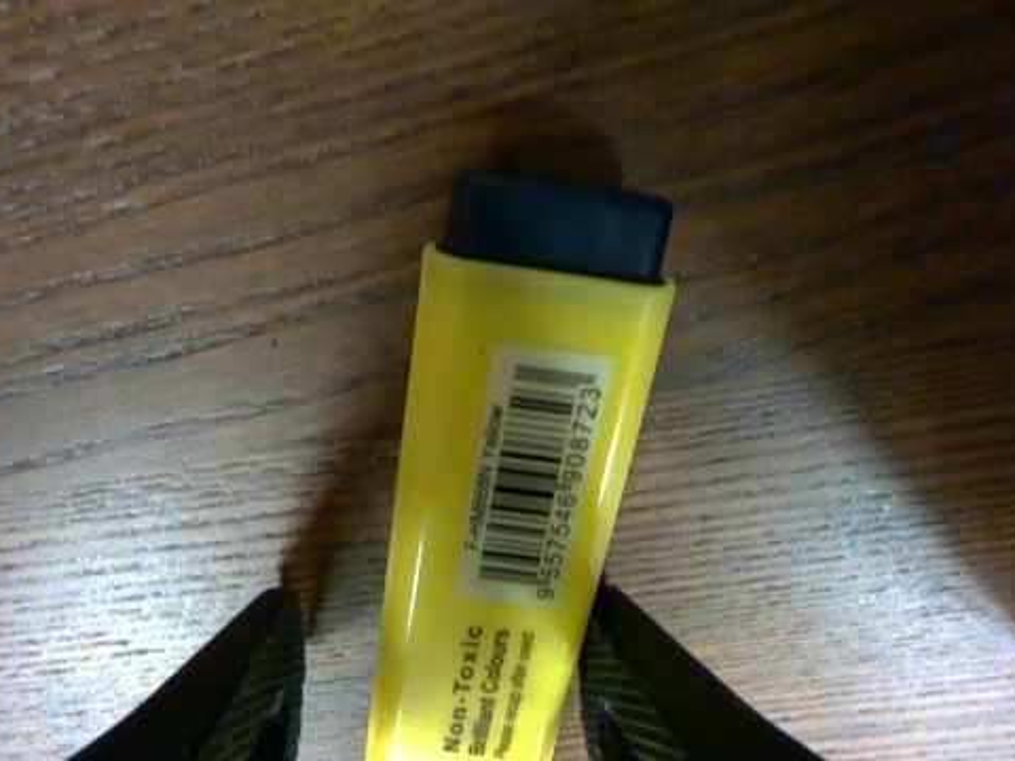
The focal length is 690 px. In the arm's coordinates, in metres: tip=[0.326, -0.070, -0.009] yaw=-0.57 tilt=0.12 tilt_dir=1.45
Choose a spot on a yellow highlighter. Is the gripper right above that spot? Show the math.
Yellow highlighter: pixel (544, 288)
Where the gripper would land: (448, 624)
Error right in the image ≈ 0.010 m
Error up in the image ≈ 0.050 m
Image right, in the arm's axes = (cos(yaw), sin(yaw)) = (cos(-0.57), sin(-0.57)) = (0.842, -0.540)
Image up, in the arm's axes = (-sin(yaw), cos(yaw)) = (0.540, 0.842)
Move = error right · image right + error up · image up = 0.010 · (0.842, -0.540) + 0.050 · (0.540, 0.842) = (0.035, 0.037) m
Goal = tip + move = (0.326, -0.070) + (0.035, 0.037) = (0.361, -0.033) m
Distance to move = √(0.035² + 0.037²) = 0.051 m
Lined up (within 0.02 m)? 0.051 ≥ 0.02, so no
